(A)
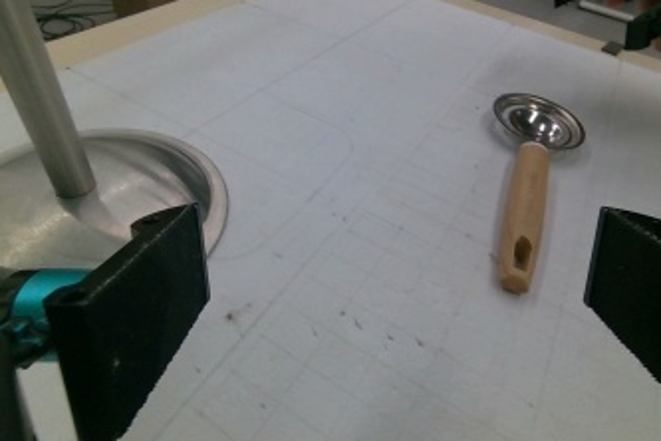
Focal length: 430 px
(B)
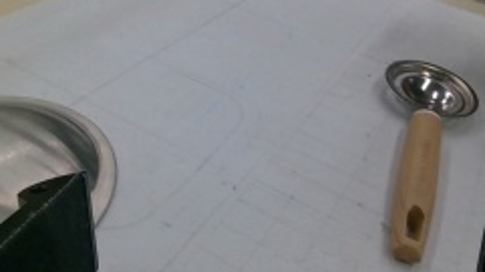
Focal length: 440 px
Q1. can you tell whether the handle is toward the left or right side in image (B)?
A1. Right.

